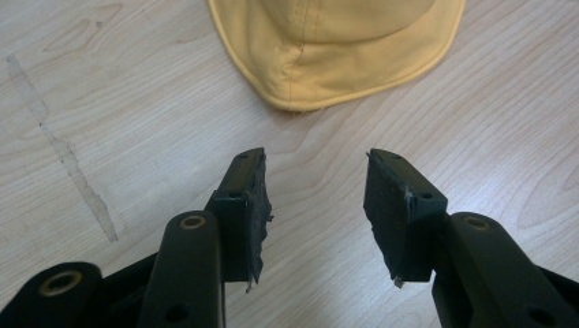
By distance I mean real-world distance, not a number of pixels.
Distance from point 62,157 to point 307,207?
0.160 m

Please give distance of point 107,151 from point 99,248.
0.060 m

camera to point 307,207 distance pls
0.181 m

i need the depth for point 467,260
0.060 m

